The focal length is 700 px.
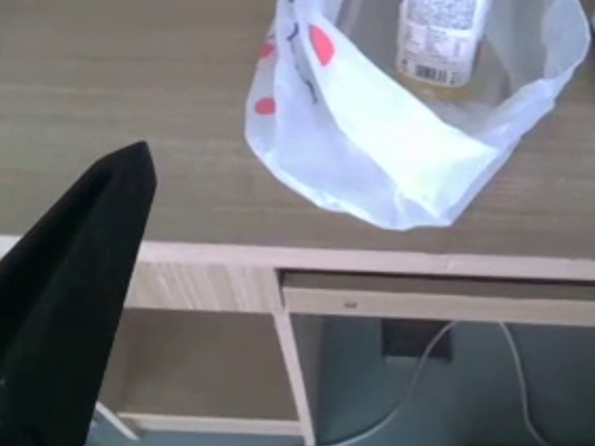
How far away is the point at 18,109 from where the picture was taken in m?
0.535

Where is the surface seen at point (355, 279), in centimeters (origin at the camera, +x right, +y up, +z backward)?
(4.4, -4.4, -54.8)

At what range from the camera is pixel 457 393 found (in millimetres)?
1092

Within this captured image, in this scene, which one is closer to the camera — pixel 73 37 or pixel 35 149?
pixel 35 149

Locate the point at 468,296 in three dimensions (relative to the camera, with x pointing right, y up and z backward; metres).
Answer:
(0.126, -0.055, -0.527)

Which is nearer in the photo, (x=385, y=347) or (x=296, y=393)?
(x=296, y=393)

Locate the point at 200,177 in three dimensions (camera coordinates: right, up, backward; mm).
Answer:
(-67, 31, -494)

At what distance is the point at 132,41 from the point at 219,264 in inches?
8.09

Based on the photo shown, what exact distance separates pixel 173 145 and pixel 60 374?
1.390 feet

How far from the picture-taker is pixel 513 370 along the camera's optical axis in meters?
1.108

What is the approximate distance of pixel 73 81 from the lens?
547 mm

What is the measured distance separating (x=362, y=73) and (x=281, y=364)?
68.9 centimetres

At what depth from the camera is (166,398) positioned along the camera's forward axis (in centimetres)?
101.5

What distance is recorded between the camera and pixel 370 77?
0.405 metres

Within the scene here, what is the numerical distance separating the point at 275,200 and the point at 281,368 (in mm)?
592

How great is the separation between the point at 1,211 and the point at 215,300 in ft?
0.570

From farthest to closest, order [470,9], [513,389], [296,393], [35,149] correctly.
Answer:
[513,389] > [296,393] > [35,149] > [470,9]

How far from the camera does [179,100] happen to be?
0.531 metres

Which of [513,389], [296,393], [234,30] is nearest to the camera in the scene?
[234,30]

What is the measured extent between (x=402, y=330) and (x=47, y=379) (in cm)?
109.6

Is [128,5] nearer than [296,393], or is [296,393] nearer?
[128,5]

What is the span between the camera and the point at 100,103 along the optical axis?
0.534 m

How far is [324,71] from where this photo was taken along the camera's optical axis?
433 mm
